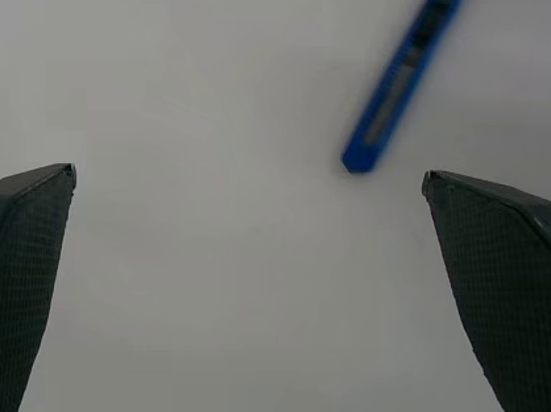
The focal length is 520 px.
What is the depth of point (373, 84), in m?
0.242
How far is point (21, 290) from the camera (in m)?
0.074
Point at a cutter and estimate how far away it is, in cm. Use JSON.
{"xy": [405, 70], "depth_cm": 23.0}
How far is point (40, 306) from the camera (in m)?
0.083
